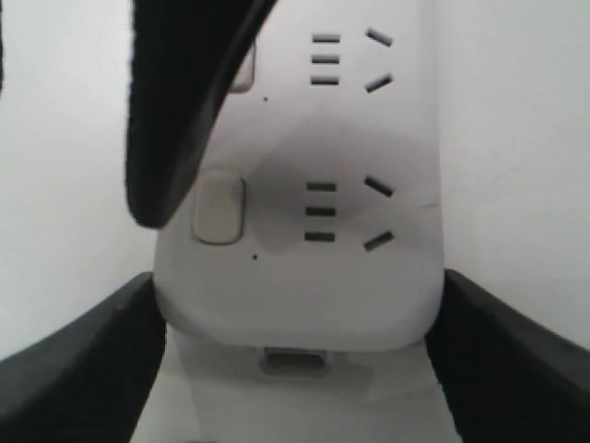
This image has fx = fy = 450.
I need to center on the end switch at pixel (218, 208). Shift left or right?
left

